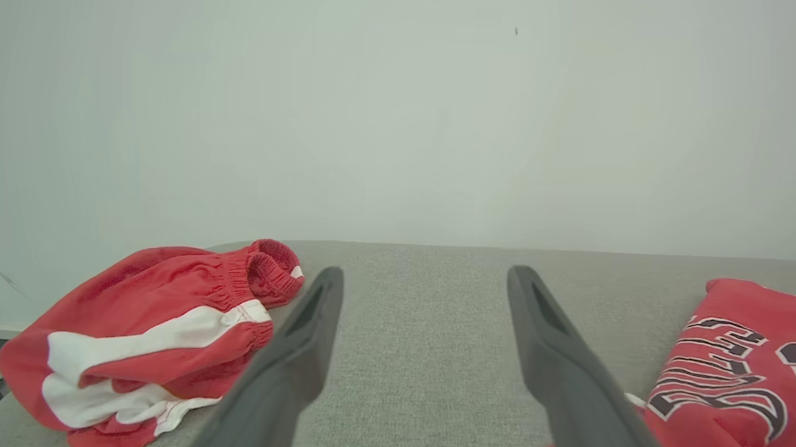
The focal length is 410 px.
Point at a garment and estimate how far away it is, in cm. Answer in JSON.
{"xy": [132, 355], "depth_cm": 22.7}
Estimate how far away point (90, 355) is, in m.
0.22
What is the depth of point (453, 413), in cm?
25.4
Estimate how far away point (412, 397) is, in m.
0.26
